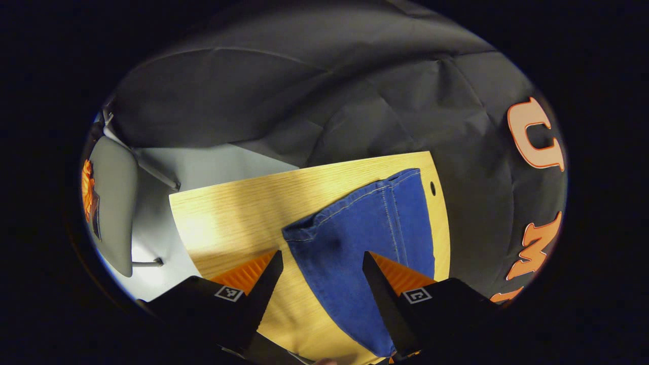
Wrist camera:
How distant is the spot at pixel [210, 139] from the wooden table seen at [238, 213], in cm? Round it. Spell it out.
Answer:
eighty-eight centimetres
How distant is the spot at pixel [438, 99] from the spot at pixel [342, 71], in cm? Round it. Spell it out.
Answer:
forty centimetres
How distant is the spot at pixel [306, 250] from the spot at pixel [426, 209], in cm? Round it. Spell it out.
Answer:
thirty-nine centimetres
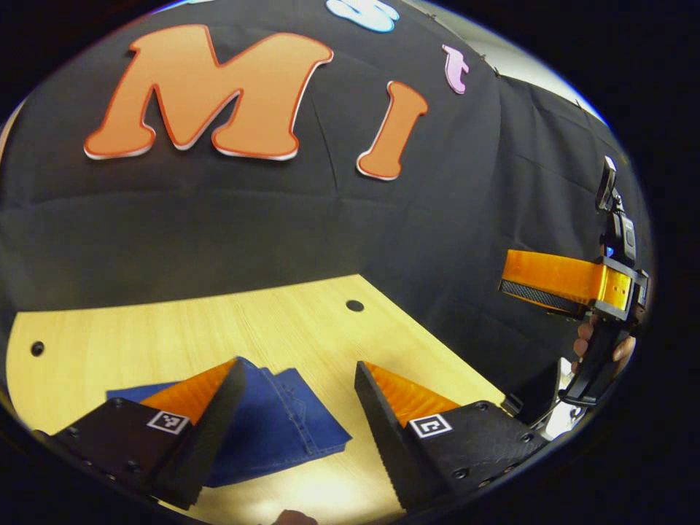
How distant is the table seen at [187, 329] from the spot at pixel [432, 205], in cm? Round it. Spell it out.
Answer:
eighty-three centimetres
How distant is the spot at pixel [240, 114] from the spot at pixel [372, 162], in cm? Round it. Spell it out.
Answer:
thirty-one centimetres
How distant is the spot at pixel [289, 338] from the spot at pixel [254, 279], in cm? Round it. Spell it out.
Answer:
twenty centimetres
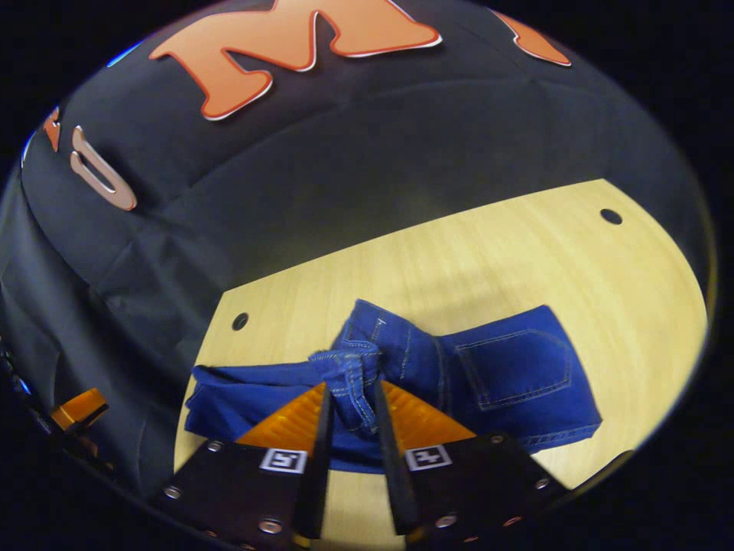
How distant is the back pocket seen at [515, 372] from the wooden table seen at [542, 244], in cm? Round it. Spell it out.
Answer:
twenty-seven centimetres
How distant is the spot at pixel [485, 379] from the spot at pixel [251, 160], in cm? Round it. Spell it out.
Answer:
forty-six centimetres
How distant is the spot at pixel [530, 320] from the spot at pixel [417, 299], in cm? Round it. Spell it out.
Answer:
eighteen centimetres
